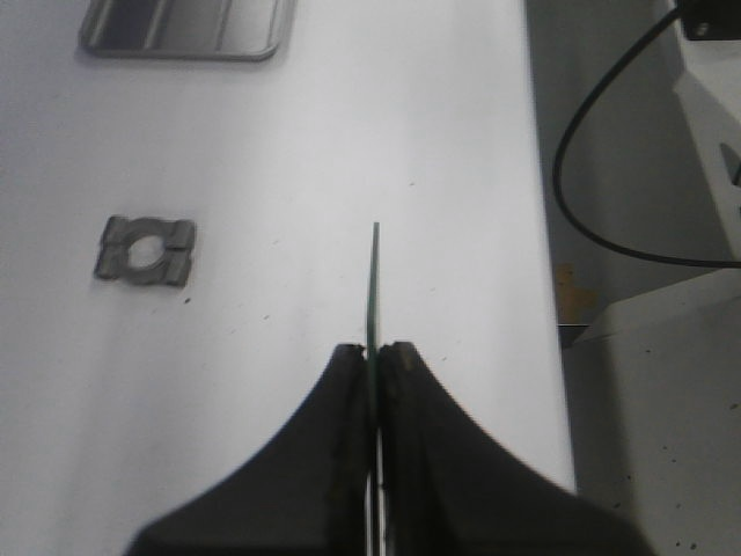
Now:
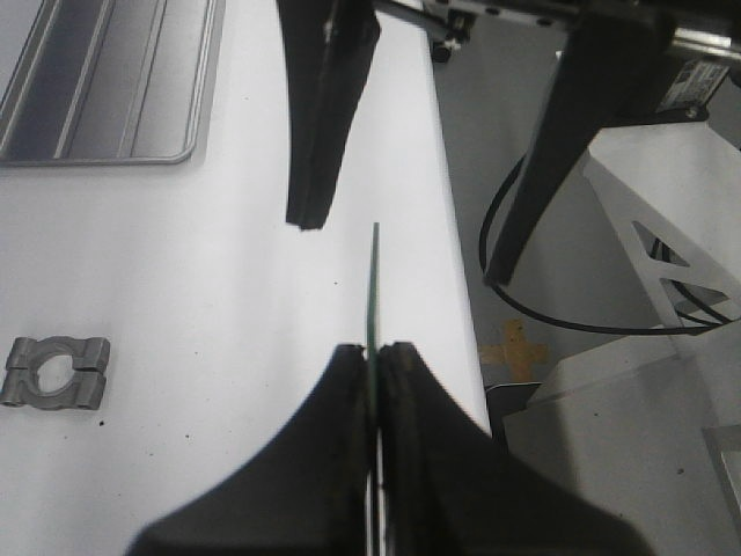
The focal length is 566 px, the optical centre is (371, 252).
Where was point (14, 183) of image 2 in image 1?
[106, 70]
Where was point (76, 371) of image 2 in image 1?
[166, 250]
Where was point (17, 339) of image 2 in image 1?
[112, 217]
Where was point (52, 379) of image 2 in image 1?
[144, 256]
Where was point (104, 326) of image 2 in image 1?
[191, 210]
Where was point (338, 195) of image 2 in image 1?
[419, 102]
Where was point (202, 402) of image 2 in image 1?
[280, 288]
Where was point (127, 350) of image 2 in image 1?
[212, 235]
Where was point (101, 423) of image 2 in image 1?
[187, 300]
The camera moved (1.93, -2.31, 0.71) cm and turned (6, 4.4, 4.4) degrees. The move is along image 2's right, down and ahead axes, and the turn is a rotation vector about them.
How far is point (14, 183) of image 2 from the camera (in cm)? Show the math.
In image 1: (106, 70)
Lens distortion: small
Without the rotation = (106, 70) rotated by (-6, -4.4, -4.4) degrees = (48, 150)
Shift in x = 48 − 14 = 34 px
Pixels from centre = 48 − 371 = -323 px
Depth = (focal length × move right − pixels from centre × move ahead) / shift = (566 × 1.93 − (-323) × 0.71) / 34 = (1092.38 − (-229.33)) / 34 = 1321.71 / 34 = 38.9 cm
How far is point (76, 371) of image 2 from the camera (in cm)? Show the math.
In image 1: (166, 250)
Lens distortion: small
Without the rotation = (166, 250) rotated by (-6, -4.4, -4.4) degrees = (117, 328)
Shift in y = 328 − 371 = -43 px
Pixels from centre = 328 − 252 = 76 px
Depth = (focal length × move down − pixels from centre × move ahead) / shift = (566 × (-2.31) − 76 × 0.71) / (-43) = (-1307.46 − 53.96) / (-43) = -1361.42 / (-43) = 31.7 cm
